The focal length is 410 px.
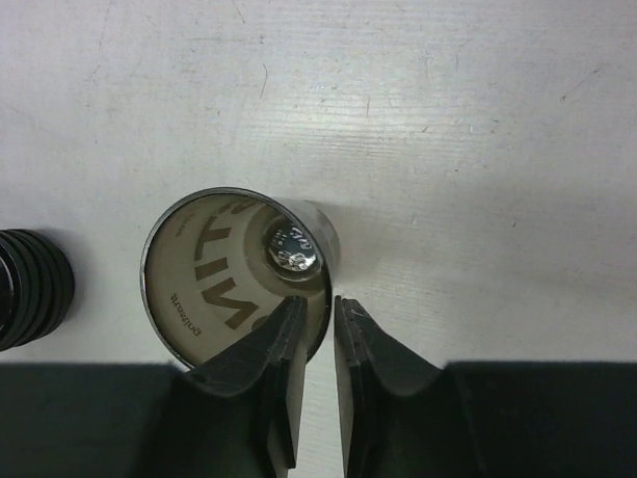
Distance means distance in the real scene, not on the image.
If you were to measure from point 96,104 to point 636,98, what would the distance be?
33.5 centimetres

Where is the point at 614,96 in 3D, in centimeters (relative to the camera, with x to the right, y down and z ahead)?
(14.8, -7.1, 20.0)

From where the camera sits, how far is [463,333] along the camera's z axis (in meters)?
0.240

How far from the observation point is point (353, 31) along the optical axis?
0.768 feet

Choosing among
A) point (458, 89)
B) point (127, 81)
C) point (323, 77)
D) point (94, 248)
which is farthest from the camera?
point (94, 248)

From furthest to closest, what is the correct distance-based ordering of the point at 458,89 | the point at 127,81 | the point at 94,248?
the point at 94,248, the point at 127,81, the point at 458,89

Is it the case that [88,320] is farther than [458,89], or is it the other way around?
[88,320]

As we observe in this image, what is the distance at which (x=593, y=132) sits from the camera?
0.205 m

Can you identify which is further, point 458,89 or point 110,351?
point 110,351

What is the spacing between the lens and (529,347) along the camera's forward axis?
0.753 ft

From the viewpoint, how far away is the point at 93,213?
1.027 ft

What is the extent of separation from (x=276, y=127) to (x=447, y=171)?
0.107 metres

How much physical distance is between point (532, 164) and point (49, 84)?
1.115ft

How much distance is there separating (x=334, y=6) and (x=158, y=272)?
178 millimetres

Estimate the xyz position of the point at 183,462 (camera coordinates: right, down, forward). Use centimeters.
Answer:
(-1.1, 1.8, 3.2)

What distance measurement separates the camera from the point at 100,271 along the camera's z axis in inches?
12.57

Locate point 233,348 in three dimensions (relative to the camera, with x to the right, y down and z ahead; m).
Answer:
(-0.019, 0.025, 0.093)

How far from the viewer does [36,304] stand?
0.282m

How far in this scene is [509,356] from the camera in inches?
9.20

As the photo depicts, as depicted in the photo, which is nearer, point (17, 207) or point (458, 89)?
point (458, 89)

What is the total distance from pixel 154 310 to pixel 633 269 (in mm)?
237

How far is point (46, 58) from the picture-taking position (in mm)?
305

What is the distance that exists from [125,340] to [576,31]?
1.171 ft
